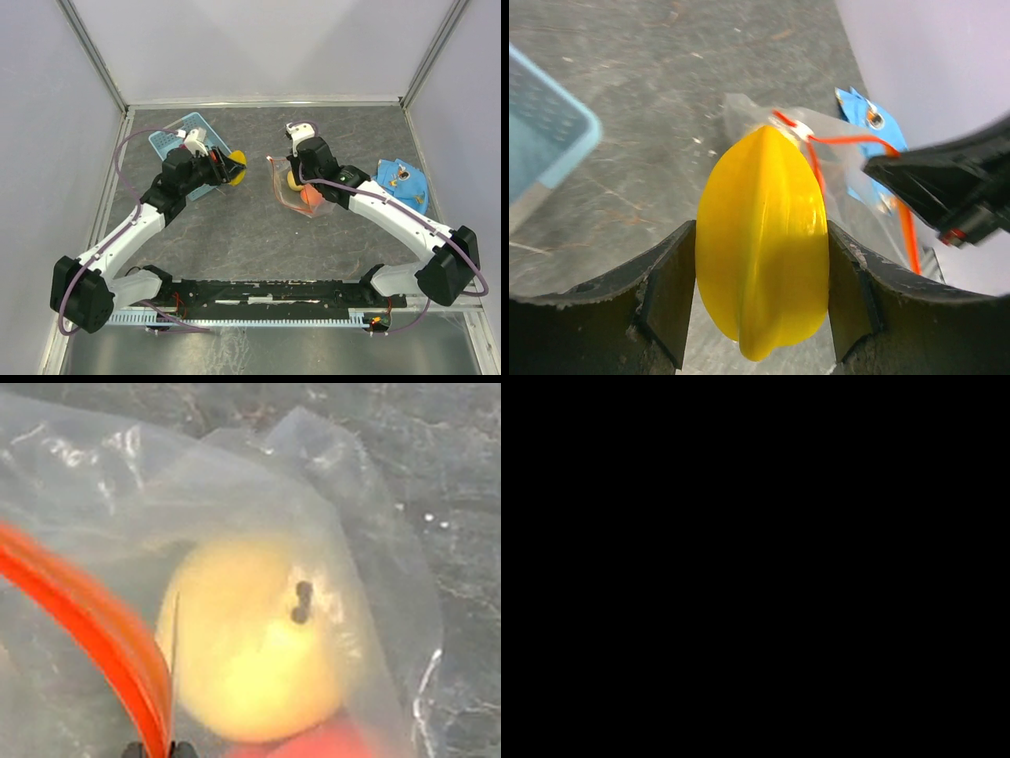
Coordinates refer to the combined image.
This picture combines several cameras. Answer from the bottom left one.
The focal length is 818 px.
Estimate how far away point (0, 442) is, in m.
0.342
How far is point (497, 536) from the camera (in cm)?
35.2
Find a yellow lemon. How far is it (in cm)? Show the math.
Location: (263, 636)
Endpoints: (232, 538), (283, 736)
Size in pixels = √((283 - 232)² + (736 - 538)²) = 204 px
Real size ≈ 8.4 cm
Depth = focal length · real size / size in pixels = 818 · 8.4 / 204 = 33.7 cm
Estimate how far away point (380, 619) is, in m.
0.347
